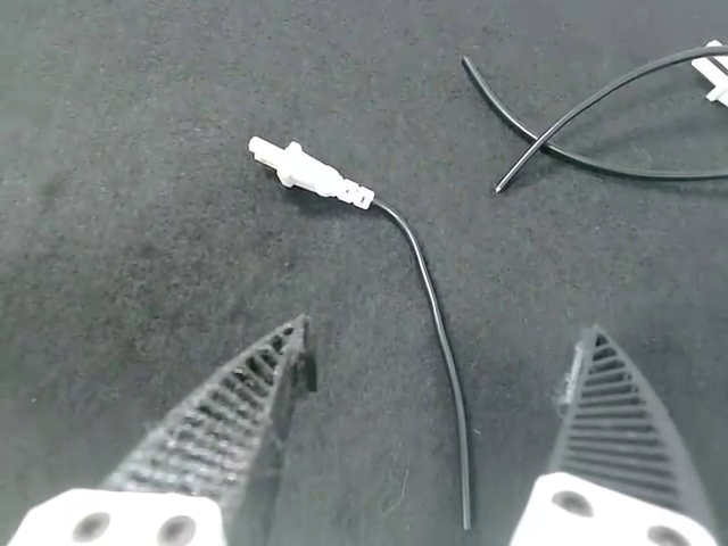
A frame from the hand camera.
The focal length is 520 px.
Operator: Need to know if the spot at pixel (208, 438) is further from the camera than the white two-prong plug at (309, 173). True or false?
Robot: False
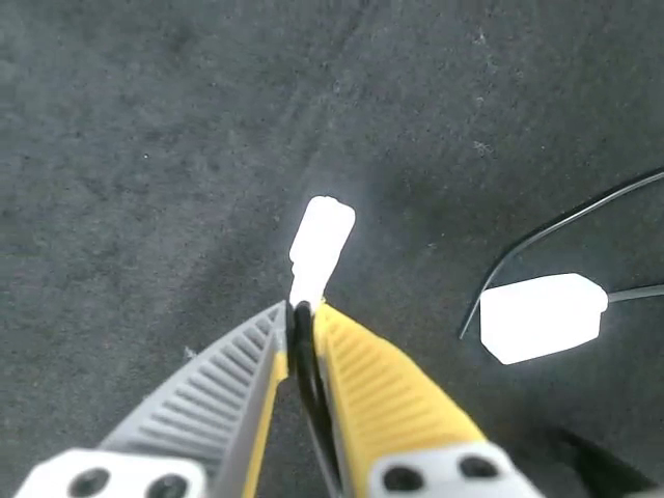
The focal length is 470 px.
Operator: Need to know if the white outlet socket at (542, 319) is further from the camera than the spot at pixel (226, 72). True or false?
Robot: True
